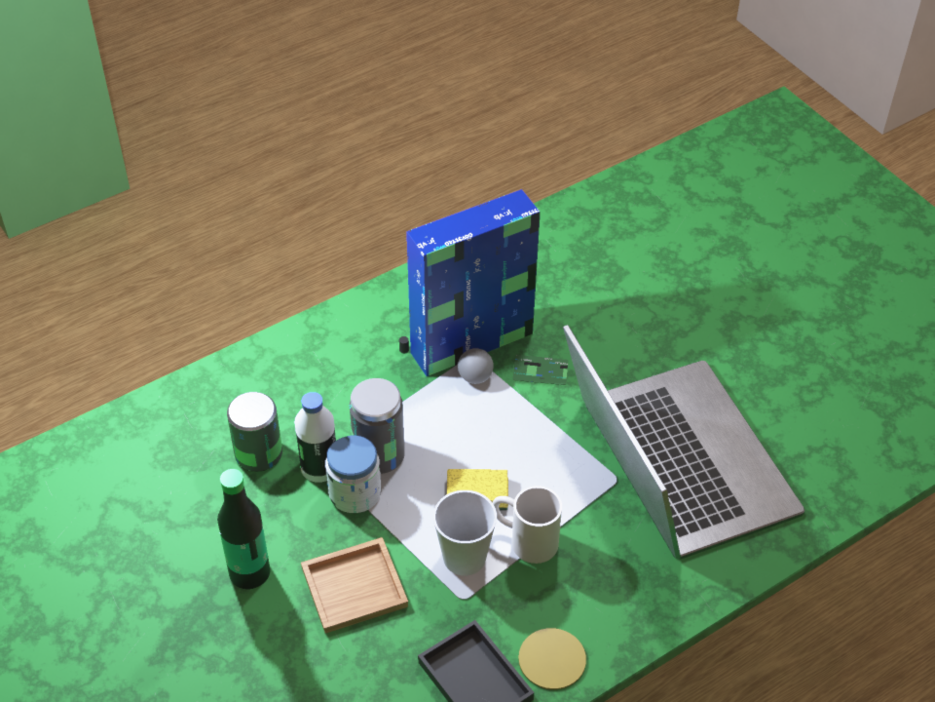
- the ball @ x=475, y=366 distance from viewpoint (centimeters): 234
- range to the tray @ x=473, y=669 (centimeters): 205
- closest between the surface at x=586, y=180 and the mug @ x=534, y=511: mug @ x=534, y=511
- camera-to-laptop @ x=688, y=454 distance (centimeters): 228
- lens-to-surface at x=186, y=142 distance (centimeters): 389
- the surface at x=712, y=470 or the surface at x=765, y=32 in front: surface at x=712, y=470
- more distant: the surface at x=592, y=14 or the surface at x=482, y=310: surface at x=592, y=14
